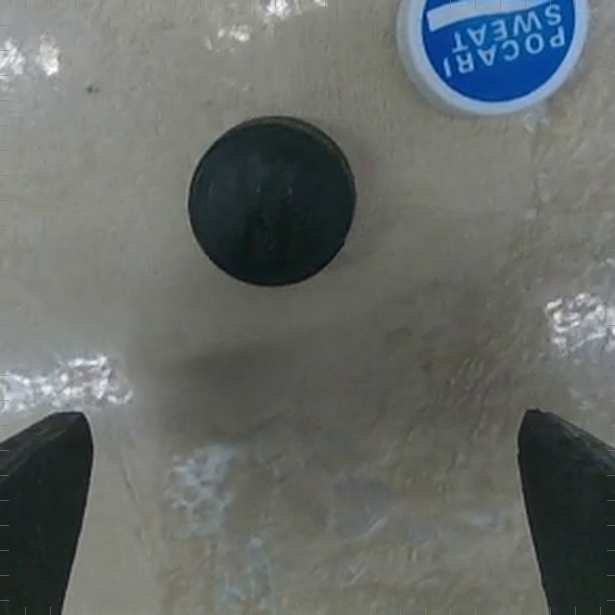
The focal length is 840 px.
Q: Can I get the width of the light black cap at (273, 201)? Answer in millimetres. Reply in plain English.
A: 29 mm wide.
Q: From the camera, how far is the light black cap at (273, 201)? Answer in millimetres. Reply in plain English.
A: Roughly 147 mm from the viewpoint.
